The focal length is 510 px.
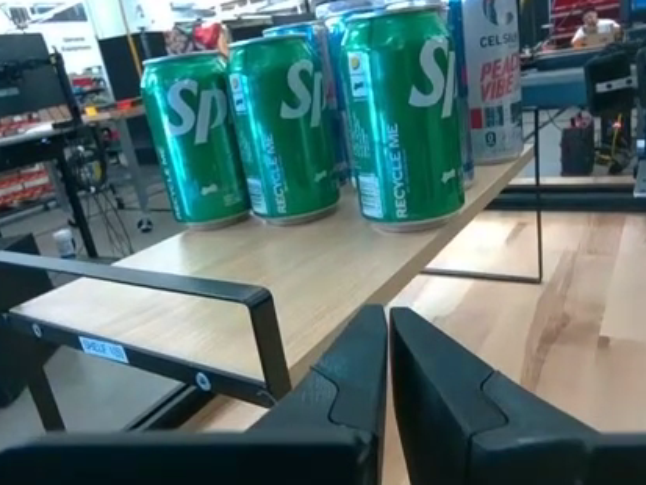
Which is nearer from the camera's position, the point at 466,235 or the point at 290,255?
the point at 290,255

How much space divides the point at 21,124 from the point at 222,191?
9.970ft

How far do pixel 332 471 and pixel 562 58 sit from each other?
4.399 ft

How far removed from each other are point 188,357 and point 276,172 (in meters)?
0.16

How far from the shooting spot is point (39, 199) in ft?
13.63

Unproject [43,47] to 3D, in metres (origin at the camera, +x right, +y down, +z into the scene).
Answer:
(-1.493, -1.040, 2.730)

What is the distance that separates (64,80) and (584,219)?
290.5cm

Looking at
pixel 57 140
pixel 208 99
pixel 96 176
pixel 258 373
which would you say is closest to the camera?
pixel 258 373

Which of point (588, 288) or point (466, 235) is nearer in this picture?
point (588, 288)

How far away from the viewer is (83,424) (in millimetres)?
1829

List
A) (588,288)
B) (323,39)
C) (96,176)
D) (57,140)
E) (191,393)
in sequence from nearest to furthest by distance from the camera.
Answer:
1. (323,39)
2. (191,393)
3. (588,288)
4. (57,140)
5. (96,176)

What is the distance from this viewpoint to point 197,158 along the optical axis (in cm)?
35.0

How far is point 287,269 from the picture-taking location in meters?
0.28

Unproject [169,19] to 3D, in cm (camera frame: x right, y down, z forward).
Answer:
(-148.6, -216.5, 493.9)

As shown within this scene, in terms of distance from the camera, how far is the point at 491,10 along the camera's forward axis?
381 mm

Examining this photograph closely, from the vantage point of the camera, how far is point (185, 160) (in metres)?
0.35

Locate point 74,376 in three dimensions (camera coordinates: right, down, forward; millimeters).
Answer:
(-1046, 563, 2163)

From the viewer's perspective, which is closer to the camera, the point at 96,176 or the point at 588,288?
the point at 588,288

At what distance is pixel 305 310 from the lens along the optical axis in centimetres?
23.1

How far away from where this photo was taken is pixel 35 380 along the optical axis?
0.31 m

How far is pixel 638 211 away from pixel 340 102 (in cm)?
48.5

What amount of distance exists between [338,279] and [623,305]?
12.98 inches

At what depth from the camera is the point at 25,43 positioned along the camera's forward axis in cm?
265.6
